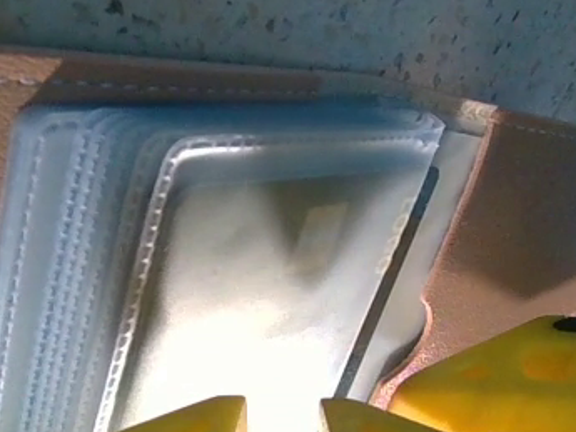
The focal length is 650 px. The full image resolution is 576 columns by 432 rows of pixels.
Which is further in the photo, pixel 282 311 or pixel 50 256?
pixel 282 311

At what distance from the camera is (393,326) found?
13.4cm

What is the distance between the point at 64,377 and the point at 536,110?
0.13 meters

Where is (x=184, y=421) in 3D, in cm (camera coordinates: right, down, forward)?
(-1.3, 2.5, 8.1)

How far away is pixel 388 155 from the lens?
9.7 centimetres

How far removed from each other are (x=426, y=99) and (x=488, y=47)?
2.4 centimetres

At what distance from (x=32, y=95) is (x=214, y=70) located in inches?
0.99

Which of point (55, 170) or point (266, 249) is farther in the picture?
point (266, 249)

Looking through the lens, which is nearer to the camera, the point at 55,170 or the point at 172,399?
the point at 55,170

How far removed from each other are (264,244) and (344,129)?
1.9 centimetres

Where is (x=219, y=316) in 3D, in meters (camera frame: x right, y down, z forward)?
(-0.009, 0.014, 0.089)

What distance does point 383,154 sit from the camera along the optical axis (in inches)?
3.77

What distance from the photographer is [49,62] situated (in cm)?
6.5

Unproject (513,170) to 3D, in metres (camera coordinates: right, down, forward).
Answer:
(0.046, -0.009, 0.134)

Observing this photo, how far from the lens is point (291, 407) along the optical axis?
120mm

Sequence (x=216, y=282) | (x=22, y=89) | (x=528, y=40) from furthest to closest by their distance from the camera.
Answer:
(x=528, y=40), (x=216, y=282), (x=22, y=89)

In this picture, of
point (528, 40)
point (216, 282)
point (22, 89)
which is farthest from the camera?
point (528, 40)

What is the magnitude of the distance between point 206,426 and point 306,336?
0.03m

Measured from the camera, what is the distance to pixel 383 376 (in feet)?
0.48

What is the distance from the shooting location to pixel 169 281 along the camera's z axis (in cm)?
7.9

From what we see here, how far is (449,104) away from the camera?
119 mm

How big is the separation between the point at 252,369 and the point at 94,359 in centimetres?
3.0

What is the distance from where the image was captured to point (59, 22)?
69 mm
